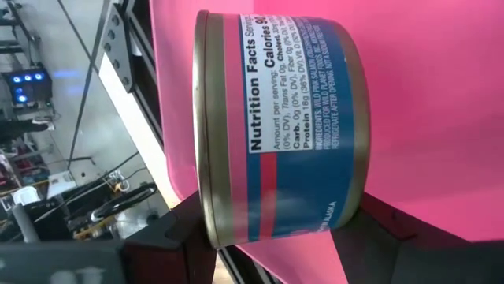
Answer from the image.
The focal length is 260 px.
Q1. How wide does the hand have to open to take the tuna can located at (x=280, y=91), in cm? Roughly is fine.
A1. The tuna can located at (x=280, y=91): about 5 cm.

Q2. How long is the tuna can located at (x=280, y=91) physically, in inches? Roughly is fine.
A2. Around 3 in, longest side.

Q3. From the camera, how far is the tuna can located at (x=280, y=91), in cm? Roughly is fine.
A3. Close to 7 cm.

